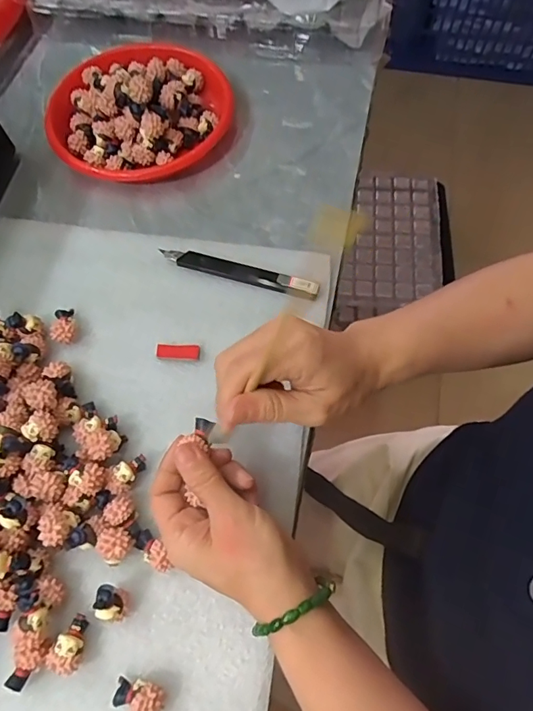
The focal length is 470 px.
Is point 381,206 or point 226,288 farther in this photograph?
point 381,206

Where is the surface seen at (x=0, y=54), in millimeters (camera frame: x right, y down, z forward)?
(-312, -353, 553)

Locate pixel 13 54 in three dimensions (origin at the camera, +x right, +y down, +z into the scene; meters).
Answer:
(-0.295, -0.351, 0.550)

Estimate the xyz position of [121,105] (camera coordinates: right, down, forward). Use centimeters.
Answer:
(-13.6, -23.4, 44.0)

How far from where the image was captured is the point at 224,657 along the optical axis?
0.955ft

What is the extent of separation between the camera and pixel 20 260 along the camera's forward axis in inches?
16.55

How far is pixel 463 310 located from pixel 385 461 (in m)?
0.22

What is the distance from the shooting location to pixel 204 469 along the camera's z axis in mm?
282

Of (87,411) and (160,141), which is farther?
(160,141)

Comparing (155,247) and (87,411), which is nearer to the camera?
(87,411)

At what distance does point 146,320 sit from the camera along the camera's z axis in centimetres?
39.0

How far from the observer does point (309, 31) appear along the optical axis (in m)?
0.50

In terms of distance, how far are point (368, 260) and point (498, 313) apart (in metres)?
0.89

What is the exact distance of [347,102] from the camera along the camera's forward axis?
0.49m

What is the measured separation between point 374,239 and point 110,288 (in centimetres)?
93.8

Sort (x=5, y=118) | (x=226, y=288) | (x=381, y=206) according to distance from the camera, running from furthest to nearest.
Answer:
(x=381, y=206)
(x=5, y=118)
(x=226, y=288)

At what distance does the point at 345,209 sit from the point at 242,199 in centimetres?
9.7

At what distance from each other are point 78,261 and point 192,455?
0.23 meters

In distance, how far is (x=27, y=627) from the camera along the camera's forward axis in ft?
0.91

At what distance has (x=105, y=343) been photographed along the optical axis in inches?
15.13

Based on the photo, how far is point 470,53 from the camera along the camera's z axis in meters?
1.62

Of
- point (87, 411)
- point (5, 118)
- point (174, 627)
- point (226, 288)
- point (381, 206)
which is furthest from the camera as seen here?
point (381, 206)

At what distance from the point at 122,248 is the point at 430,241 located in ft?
3.23
